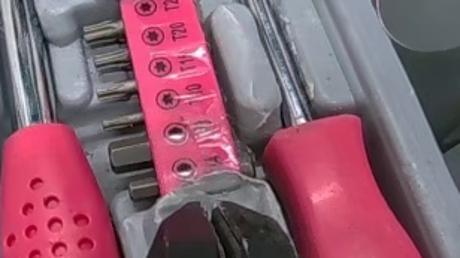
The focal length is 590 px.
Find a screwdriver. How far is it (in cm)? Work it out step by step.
Position in the image: (351, 239)
Endpoints: (284, 208), (371, 169)
Span in the image = √((371 - 284)² + (208 - 169)²) = 95 px
Actual span ≈ 1.6 cm
Depth = focal length · actual span / span in the image = 590 · 1.6 / 95 = 9.9 cm
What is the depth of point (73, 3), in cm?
12.5
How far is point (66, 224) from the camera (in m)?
0.101
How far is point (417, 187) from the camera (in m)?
0.100
